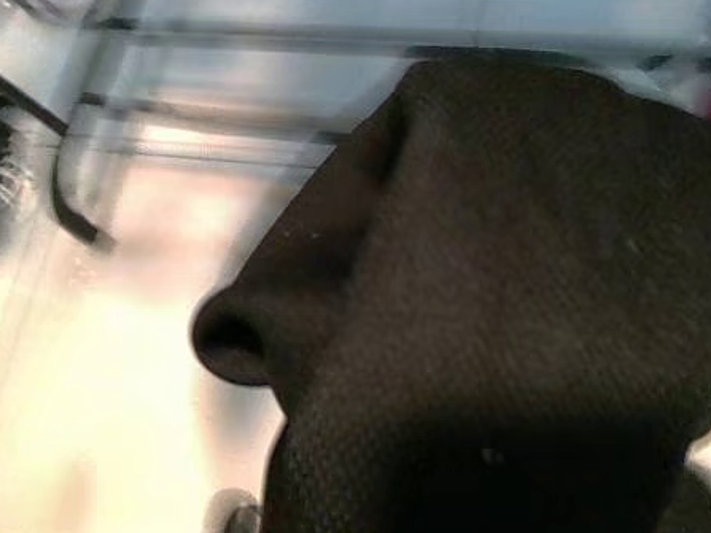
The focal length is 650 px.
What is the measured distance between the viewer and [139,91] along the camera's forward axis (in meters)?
0.880

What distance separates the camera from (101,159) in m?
0.864

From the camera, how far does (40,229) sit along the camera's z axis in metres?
0.854

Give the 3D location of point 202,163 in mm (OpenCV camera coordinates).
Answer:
(-201, -135, 823)

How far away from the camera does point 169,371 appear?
2.472 feet

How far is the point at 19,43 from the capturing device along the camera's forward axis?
3.140ft

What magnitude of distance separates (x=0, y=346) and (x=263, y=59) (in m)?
0.511

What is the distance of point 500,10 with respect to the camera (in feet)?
2.595

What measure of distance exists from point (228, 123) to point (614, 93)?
2.557ft

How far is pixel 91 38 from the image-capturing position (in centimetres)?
93.3

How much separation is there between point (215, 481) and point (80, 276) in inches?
12.78

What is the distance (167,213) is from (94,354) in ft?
0.645

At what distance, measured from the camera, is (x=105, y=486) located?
28.72 inches

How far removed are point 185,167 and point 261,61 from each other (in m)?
0.177

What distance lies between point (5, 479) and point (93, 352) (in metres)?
0.181

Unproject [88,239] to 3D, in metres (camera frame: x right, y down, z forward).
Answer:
(-0.350, -0.035, 0.818)

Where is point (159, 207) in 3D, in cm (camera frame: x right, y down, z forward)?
(-25.6, -7.7, 82.0)

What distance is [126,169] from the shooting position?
849mm
